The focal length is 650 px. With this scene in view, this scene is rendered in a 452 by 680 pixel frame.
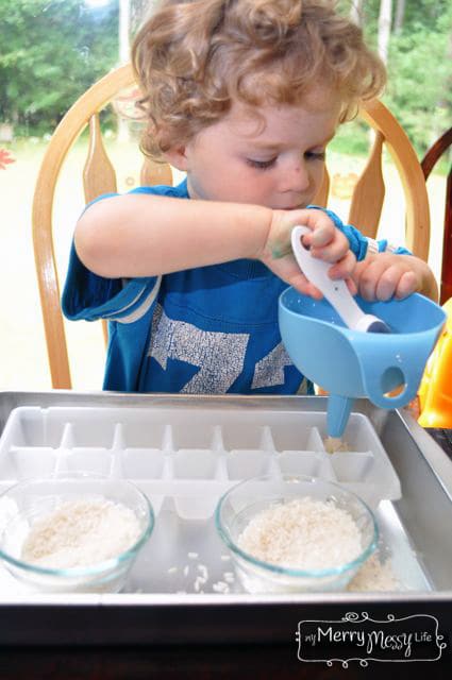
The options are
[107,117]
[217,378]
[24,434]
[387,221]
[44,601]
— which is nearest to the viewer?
[44,601]

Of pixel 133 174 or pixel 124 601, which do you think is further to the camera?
pixel 133 174

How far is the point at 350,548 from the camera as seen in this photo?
1.84 ft

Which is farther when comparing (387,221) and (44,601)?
(387,221)

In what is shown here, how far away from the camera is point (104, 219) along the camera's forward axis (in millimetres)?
742

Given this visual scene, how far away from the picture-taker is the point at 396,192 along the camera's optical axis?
8.78 feet

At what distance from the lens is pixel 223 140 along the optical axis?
30.8 inches

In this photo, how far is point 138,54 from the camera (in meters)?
0.89

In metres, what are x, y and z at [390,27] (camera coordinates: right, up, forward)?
(0.56, 1.07, 2.23)

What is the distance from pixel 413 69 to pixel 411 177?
1.42m

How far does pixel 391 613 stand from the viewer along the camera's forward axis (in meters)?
0.47

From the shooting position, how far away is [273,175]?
776 millimetres

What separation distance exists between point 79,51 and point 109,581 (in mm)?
1844

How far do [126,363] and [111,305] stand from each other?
155 millimetres

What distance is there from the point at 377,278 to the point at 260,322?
0.32 metres

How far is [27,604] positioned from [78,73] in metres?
1.89

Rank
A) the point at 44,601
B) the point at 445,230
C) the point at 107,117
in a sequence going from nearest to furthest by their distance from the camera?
the point at 44,601, the point at 445,230, the point at 107,117

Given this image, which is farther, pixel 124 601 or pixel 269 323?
pixel 269 323

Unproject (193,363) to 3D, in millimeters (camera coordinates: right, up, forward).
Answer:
(-50, -36, 992)

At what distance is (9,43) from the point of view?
79.5 inches

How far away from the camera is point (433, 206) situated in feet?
8.04

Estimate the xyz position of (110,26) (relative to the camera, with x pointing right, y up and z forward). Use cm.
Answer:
(-35, 94, 194)

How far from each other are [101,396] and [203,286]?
28 cm
